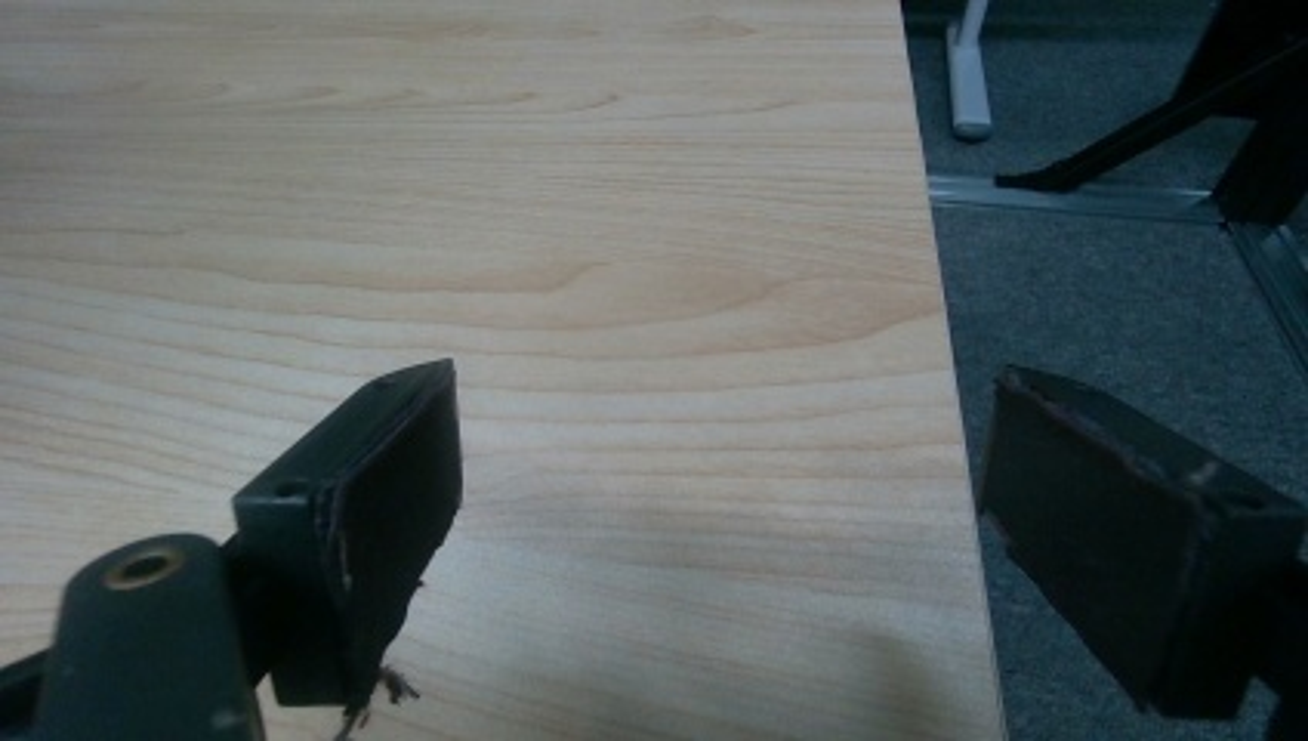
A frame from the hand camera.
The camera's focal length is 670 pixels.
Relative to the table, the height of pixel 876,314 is 0.0 inches.
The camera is 4.7 inches above the table.
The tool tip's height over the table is 1.2 inches.
